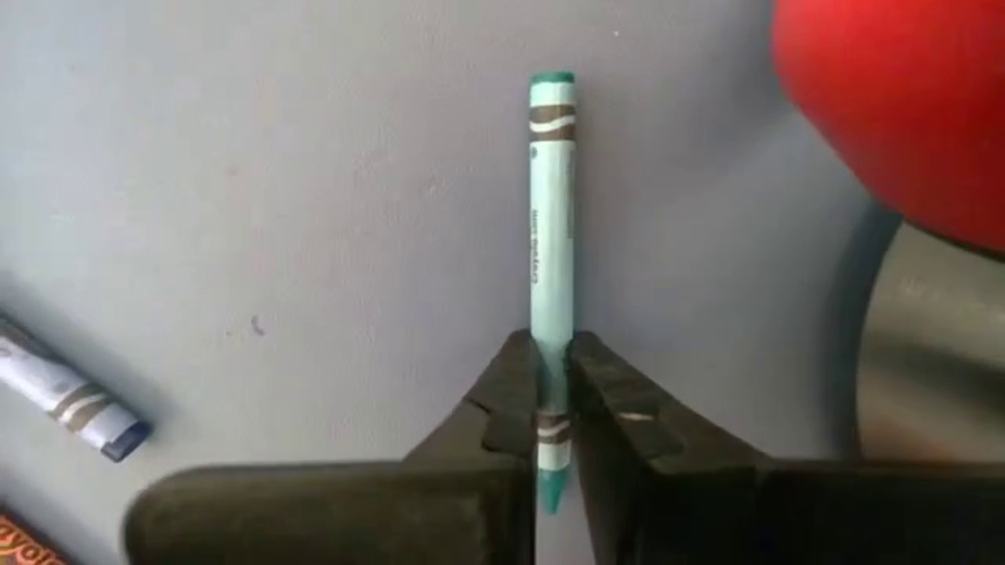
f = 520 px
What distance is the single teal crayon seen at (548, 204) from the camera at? The camera is separated from the single teal crayon seen at (548, 204) by 9.2 centimetres.
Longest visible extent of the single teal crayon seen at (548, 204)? Measured along its longest side, the single teal crayon seen at (548, 204) is about 8.4 centimetres.
